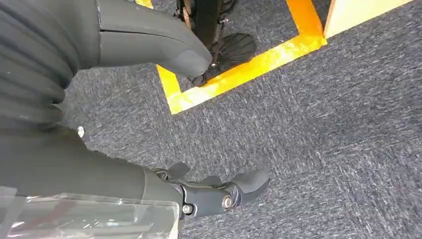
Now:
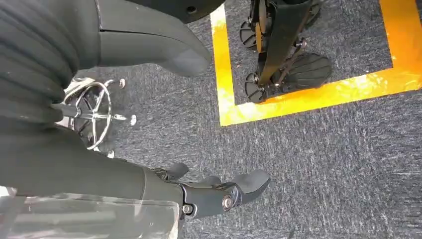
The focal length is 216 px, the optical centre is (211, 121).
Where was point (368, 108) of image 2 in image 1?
[289, 70]
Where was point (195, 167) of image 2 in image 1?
[156, 159]
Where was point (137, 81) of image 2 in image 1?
[77, 91]
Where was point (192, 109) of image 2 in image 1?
[141, 106]
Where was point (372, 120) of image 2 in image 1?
[294, 79]
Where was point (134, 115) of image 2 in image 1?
[80, 127]
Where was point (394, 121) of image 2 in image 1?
[309, 76]
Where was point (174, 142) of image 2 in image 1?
[130, 142]
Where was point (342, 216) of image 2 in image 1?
[289, 163]
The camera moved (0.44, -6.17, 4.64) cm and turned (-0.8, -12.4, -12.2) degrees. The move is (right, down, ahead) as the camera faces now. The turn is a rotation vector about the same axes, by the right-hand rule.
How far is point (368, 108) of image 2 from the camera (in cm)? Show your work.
In image 1: (289, 70)
Lens distortion: small
Corrected for the turn = (289, 70) rotated by (0.8, 12.4, 12.2) degrees = (358, 86)
Parallax in y = 86 - 108 = -22 px
Pixels from centre = 86 - 121 = -35 px
Depth = (focal length × move down - pixels from centre × move ahead) / parallax = (216 × (-6.17) - (-35) × 4.64) / (-22) = (-1332.72 - (-162.4)) / (-22) = -1170.32 / (-22) = 53.2 cm
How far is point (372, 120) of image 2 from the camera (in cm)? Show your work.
In image 1: (294, 79)
Lens distortion: small
Corrected for the turn = (294, 79) rotated by (0.8, 12.4, 12.2) degrees = (362, 97)
Parallax in y = 97 - 120 = -23 px
Pixels from centre = 97 - 121 = -24 px
Depth = (focal length × move down - pixels from centre × move ahead) / parallax = (216 × (-6.17) - (-24) × 4.64) / (-23) = (-1332.72 - (-111.36)) / (-23) = -1221.36 / (-23) = 53.1 cm
